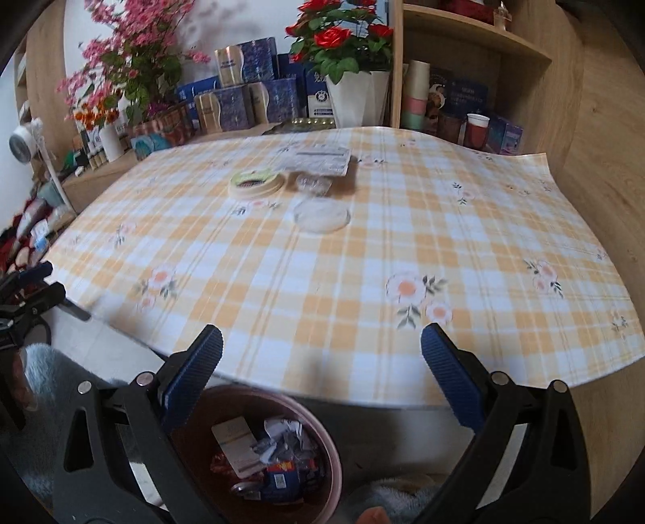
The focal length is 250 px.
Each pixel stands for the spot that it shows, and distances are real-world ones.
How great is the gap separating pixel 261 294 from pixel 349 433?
0.516m

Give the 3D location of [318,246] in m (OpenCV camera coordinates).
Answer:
(-0.005, -0.013, 0.270)

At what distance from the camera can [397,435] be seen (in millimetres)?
500

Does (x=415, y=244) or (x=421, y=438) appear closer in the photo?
(x=415, y=244)

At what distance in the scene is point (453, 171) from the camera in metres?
0.400

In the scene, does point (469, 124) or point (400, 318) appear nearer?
point (400, 318)

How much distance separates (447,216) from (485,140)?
17.52 inches

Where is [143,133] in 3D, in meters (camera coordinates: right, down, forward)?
(-0.641, -0.445, 0.629)

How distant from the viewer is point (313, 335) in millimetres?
195

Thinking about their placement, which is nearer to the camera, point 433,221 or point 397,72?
point 433,221

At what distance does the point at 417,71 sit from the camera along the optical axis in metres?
0.443

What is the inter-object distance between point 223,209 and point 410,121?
0.509 m

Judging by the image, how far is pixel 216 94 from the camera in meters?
0.671

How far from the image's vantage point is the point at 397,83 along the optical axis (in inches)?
17.64

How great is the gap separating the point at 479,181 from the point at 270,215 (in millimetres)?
376

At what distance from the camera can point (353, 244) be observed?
0.270 meters

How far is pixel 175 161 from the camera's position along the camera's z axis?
521 millimetres
